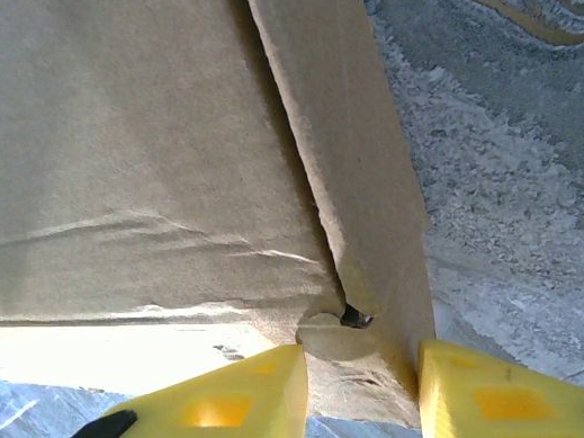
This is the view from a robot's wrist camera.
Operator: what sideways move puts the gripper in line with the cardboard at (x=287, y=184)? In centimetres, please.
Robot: 1.6 centimeters to the left.
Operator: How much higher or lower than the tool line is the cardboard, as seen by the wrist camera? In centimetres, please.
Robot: 3.5 centimeters up.
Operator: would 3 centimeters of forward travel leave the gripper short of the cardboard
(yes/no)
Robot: No.
